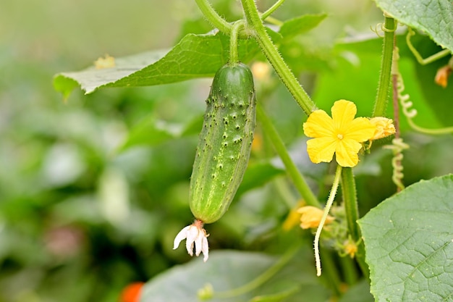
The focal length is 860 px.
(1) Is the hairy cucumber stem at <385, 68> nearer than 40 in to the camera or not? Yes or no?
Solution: Yes.
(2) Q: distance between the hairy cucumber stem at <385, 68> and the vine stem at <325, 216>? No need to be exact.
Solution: 4 in.
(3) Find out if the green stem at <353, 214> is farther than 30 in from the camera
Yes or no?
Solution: No.
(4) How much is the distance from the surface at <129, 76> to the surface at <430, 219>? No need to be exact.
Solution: 8 in.
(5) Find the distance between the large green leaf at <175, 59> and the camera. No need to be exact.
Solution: 21 in.
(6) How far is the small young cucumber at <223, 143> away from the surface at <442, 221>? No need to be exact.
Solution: 5 in.
